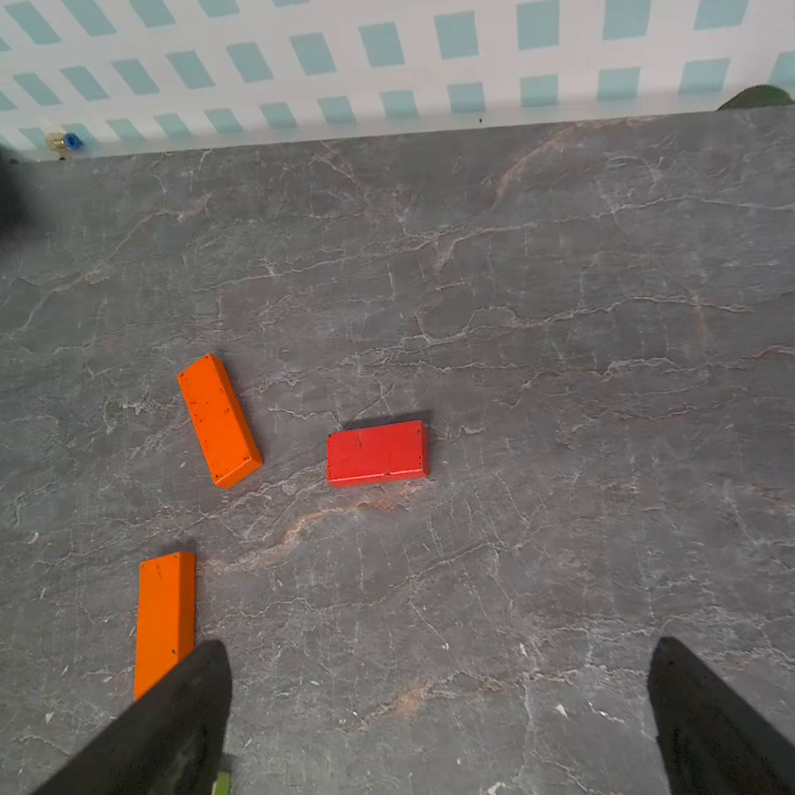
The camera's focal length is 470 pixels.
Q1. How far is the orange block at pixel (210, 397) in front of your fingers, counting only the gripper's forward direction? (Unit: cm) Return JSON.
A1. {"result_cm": 23.5}

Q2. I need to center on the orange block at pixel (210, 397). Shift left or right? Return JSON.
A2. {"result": "left"}

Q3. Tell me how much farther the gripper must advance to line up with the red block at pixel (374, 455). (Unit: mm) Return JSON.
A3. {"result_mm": 182}

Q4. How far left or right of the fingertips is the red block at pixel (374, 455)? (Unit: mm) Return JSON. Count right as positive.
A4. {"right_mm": -42}

